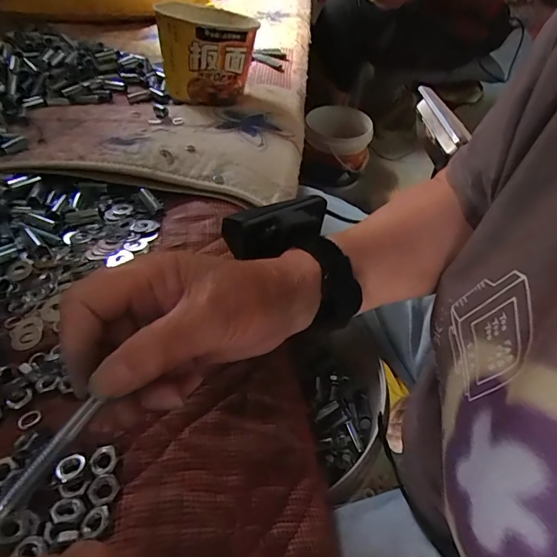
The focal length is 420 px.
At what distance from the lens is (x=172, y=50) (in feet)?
1.89

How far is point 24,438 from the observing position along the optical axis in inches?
10.87

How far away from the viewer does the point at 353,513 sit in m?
0.36

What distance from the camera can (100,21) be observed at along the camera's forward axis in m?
0.86

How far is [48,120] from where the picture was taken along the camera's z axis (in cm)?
56.8

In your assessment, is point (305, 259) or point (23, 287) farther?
point (23, 287)

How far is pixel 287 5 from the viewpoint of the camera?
1.02 meters

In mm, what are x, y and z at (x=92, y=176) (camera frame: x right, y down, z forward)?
(-195, -108, 457)

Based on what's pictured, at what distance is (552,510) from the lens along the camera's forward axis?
175 mm

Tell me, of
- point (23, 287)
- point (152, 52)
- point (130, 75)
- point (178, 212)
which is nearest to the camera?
point (23, 287)

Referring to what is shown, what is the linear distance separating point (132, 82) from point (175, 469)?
0.62 m

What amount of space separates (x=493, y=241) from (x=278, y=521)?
8.87 inches

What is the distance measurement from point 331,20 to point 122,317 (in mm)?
1225

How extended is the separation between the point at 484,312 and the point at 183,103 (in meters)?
0.52

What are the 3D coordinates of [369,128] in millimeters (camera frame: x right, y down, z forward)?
(270, -445, 1235)

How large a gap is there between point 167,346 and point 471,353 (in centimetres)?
17.0

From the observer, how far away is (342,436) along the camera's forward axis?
1.604 ft

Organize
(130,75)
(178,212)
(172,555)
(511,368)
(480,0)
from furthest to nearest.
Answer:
(480,0) → (130,75) → (178,212) → (172,555) → (511,368)

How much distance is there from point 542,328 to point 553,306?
0.038 ft

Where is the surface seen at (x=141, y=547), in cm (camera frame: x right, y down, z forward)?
(-7.3, 14.3, 23.4)

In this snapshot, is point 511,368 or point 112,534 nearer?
point 511,368

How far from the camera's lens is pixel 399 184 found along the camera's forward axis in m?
1.35

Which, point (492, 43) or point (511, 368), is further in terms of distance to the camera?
point (492, 43)
